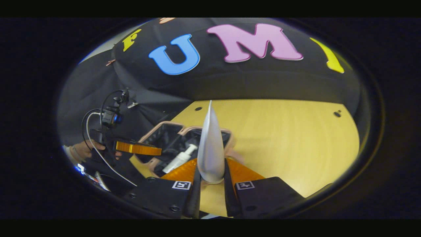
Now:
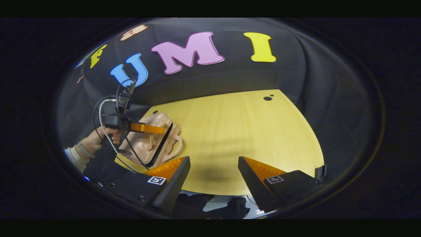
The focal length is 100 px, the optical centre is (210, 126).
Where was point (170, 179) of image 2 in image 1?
on the gripper
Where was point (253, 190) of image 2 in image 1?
on the gripper
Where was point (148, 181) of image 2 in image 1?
on the gripper
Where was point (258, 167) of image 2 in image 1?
on the gripper
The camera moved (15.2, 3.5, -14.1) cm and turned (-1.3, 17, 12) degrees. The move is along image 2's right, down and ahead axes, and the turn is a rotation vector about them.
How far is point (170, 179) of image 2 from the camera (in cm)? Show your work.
Match in image 1: it moves with the camera, so can't triangulate
Estimated depth ≈ 8.0 cm
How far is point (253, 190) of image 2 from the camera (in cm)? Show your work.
Match in image 1: it moves with the camera, so can't triangulate
Estimated depth ≈ 8.0 cm
